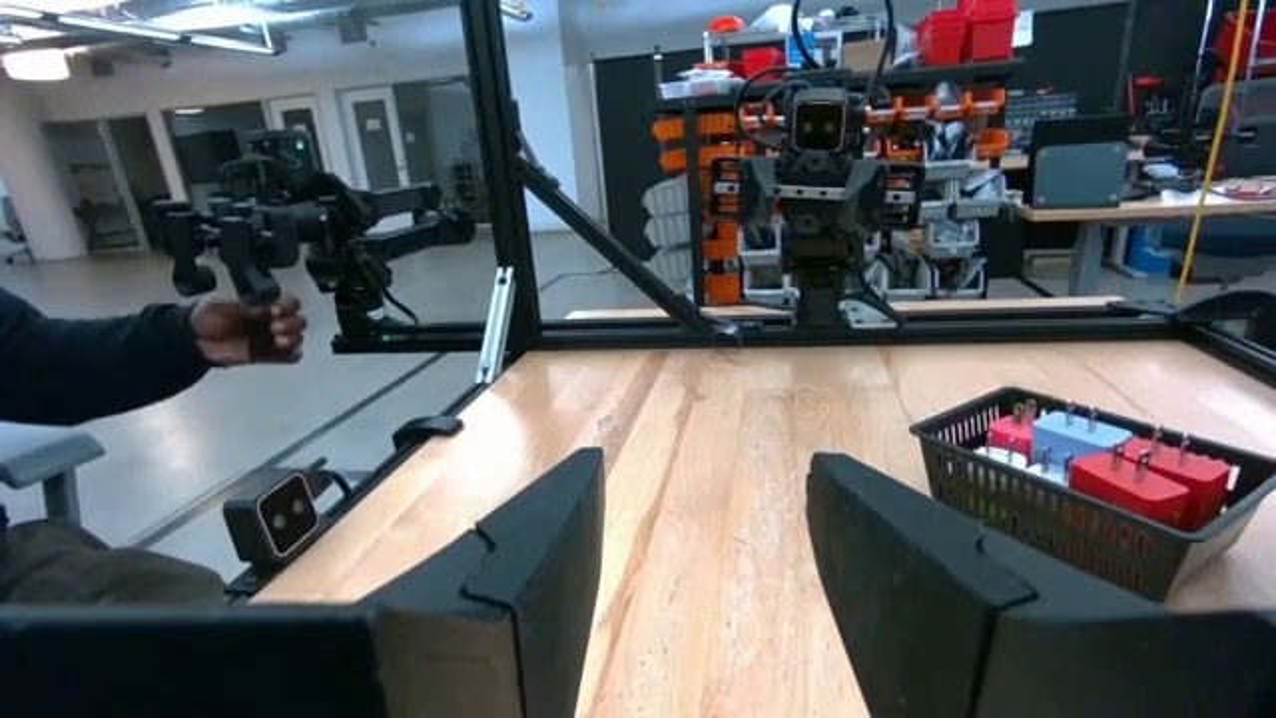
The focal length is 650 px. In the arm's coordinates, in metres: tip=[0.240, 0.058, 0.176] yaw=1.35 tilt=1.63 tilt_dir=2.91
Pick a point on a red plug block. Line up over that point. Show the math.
Red plug block: pixel (1119, 481)
Where the gripper would land: below the image
Offset right in the image ≈ 0.232 m
Offset up in the image ≈ 0.206 m
Image right, in the arm's axes = (cos(yaw), sin(yaw)) = (cos(1.35), sin(1.35)) = (0.219, 0.976)
Image up, in the arm's axes = (-sin(yaw), cos(yaw)) = (-0.976, 0.219)
Move = offset right × image right + offset up × image up = 0.232 × (0.219, 0.976) + 0.206 × (-0.976, 0.219) = (-0.150, 0.272) m
Goal = tip + move = (0.240, 0.058) + (-0.150, 0.272) = (0.090, 0.330) m
Distance to move = √((-0.150)² + 0.272²) = 0.311 m
Already lined up (within 0.02 m)? 0.311 ≥ 0.02, so no
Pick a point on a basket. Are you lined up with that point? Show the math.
Basket: pixel (1141, 555)
Where the gripper would land: below the image
Offset right in the image ≈ 0.227 m
Offset up in the image ≈ 0.178 m
Image right, in the arm's axes = (cos(yaw), sin(yaw)) = (cos(1.35), sin(1.35)) = (0.219, 0.976)
Image up, in the arm's axes = (-sin(yaw), cos(yaw)) = (-0.976, 0.219)
Move = offset right × image right + offset up × image up = 0.227 × (0.219, 0.976) + 0.178 × (-0.976, 0.219) = (-0.124, 0.261) m
Goal = tip + move = (0.240, 0.058) + (-0.124, 0.261) = (0.116, 0.319) m
Distance to move = √((-0.124)² + 0.261²) = 0.289 m
Lined up (within 0.02 m)? 0.289 ≥ 0.02, so no
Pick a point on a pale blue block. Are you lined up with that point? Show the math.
Pale blue block: pixel (1073, 439)
Where the gripper would land: below the image
Offset right in the image ≈ 0.240 m
Offset up in the image ≈ 0.257 m
Image right, in the arm's axes = (cos(yaw), sin(yaw)) = (cos(1.35), sin(1.35)) = (0.219, 0.976)
Image up, in the arm's axes = (-sin(yaw), cos(yaw)) = (-0.976, 0.219)
Move = offset right × image right + offset up × image up = 0.240 × (0.219, 0.976) + 0.257 × (-0.976, 0.219) = (-0.198, 0.291) m
Goal = tip + move = (0.240, 0.058) + (-0.198, 0.291) = (0.042, 0.349) m
Distance to move = √((-0.198)² + 0.291²) = 0.352 m
Lined up (within 0.02 m)? 0.352 ≥ 0.02, so no
